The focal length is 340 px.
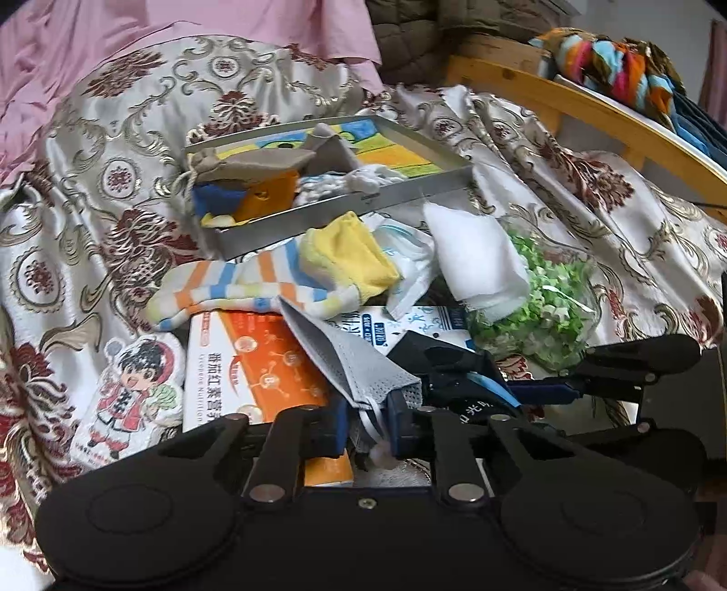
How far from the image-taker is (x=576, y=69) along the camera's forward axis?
0.442m

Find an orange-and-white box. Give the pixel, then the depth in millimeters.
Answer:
(255, 363), 177 millimeters

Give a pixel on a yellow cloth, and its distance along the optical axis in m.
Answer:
(350, 254), 0.240 m

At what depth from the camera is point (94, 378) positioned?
17.4 cm

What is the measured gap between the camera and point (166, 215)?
1.052 ft

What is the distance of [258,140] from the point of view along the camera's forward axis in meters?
0.472

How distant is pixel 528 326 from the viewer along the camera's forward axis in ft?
0.803

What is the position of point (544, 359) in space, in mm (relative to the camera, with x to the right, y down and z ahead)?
(151, 39, 262)

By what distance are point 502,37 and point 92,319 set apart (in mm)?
912

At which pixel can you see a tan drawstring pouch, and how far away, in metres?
(245,165), 0.269 metres

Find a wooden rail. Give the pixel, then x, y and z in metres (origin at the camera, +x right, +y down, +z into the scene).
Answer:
(567, 108), at (0.383, -0.395, 0.480)

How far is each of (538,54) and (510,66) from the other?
0.074 m

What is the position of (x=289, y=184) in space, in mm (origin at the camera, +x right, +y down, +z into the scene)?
(-84, -139, 340)

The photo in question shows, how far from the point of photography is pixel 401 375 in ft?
0.500

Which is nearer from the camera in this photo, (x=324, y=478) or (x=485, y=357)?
(x=324, y=478)

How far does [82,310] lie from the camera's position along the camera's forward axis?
0.688 feet

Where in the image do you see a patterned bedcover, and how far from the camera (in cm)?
[100, 191], 31.5 cm

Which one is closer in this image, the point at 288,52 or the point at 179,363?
the point at 179,363

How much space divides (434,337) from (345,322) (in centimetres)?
6.4

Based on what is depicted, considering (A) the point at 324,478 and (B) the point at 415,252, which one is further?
(B) the point at 415,252

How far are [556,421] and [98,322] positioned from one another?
355 millimetres

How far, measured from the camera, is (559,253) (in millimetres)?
279

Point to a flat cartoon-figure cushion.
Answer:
(132, 390)
